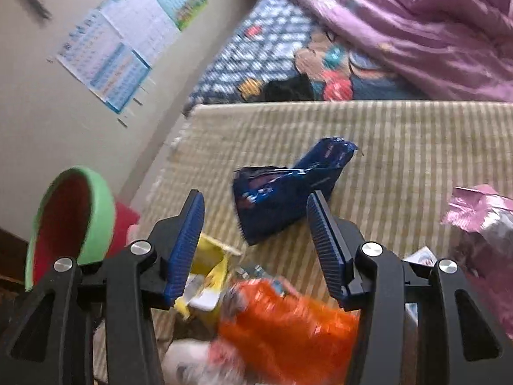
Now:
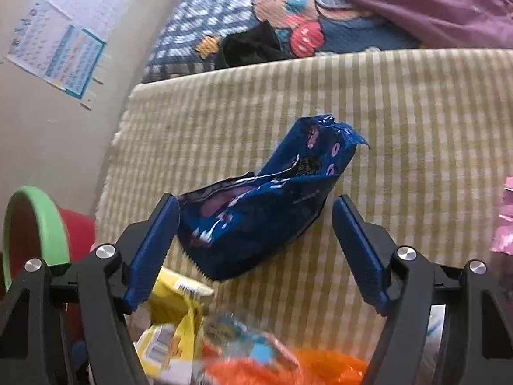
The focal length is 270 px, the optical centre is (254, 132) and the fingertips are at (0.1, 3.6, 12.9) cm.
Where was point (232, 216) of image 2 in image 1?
[272, 188]
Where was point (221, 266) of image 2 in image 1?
[253, 229]
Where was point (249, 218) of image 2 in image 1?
[282, 193]
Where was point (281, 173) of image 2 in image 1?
[306, 167]
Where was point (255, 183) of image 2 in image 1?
[288, 171]
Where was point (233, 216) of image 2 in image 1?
[272, 189]
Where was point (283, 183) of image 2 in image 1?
[306, 172]
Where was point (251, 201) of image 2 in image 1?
[284, 181]
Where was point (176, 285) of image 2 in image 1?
[215, 241]
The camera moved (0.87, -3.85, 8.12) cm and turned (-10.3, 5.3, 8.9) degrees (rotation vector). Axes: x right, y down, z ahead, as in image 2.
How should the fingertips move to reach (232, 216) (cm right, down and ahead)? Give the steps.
Same point in image 1: (272, 188)
Lens distortion: small
Corrected for the turn = (272, 188) rotated by (10.3, -5.3, -8.9) degrees = (251, 137)
Disparity in y = 137 − 216 = -79 px
Pixels from centre = 137 − 132 = 5 px
Depth = (focal length × move down − pixels from centre × move ahead) ÷ disparity = (270 × (-3.85) − 5 × 8.12) ÷ (-79) = (-1039.5 − 40.6) ÷ (-79) = -1080.1 ÷ (-79) = 13.7 cm
Right of the camera ≈ -1.2 cm
Down from the camera ≈ 4.4 cm
Offset = (right, down, depth) − fingertips = (-1.2, 4.4, 13.7) − (0.1, 3.6, 12.9) = (-1.3, 0.8, 0.8) cm
Between the fingers? maybe
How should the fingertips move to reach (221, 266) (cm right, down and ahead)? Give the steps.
Same point in image 1: (253, 229)
Lens distortion: too large to triangulate
Depth by eye ≈ 14.1 cm
Right of the camera ≈ -1.9 cm
Down from the camera ≈ 7.8 cm
Offset = (right, down, depth) − fingertips = (-1.9, 7.8, 14.1) − (0.1, 3.6, 12.9) = (-2.0, 4.2, 1.2) cm
Between the fingers? no
